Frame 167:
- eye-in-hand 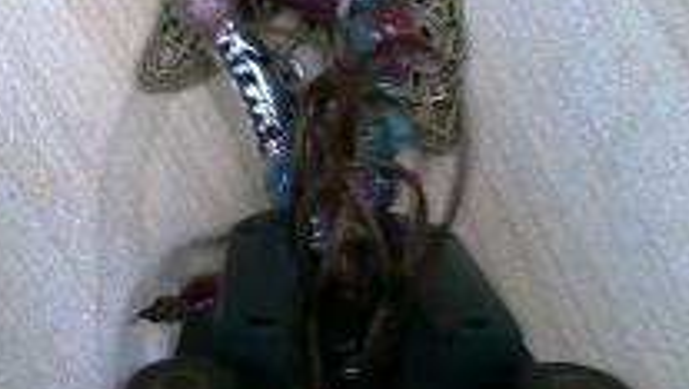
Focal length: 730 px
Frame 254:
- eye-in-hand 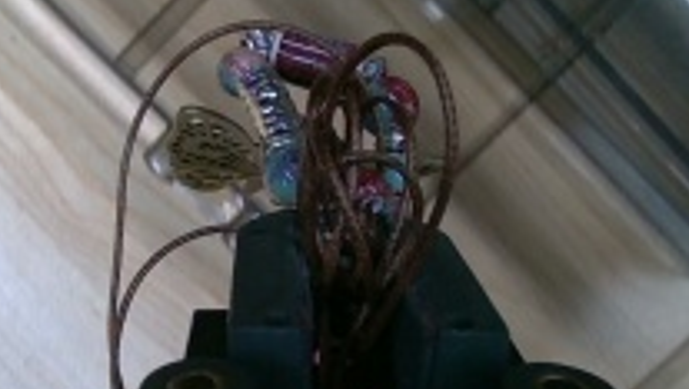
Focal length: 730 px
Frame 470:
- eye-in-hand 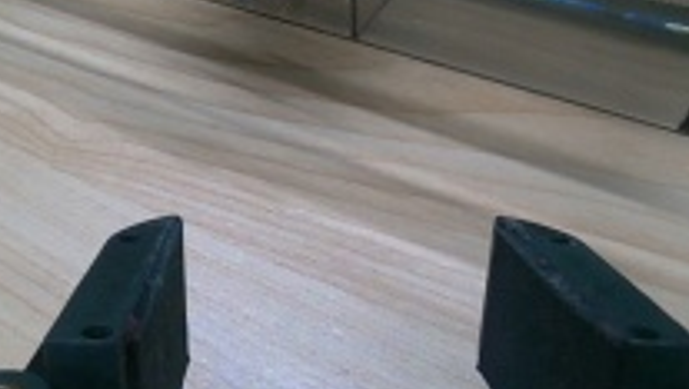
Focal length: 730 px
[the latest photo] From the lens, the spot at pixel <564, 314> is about 8.2 cm away.
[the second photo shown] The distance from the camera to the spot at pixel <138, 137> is 20.3 cm.
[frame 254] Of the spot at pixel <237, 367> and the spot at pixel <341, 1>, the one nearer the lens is the spot at pixel <237, 367>.
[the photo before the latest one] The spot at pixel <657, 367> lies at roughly 21.8 cm from the camera.
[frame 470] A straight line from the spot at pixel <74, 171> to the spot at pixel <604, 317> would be 13.8 cm long.
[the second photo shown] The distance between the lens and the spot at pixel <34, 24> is 20.1 cm.
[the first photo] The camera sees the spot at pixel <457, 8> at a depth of 10.6 cm.
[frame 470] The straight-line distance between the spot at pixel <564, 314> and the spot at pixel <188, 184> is 11.2 cm.
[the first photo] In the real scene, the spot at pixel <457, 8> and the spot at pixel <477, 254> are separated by 3.6 cm, point to point.
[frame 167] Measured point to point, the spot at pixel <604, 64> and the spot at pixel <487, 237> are 3.0 cm apart.
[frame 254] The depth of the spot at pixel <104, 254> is 20.0 cm.
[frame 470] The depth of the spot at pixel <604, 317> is 7.7 cm.
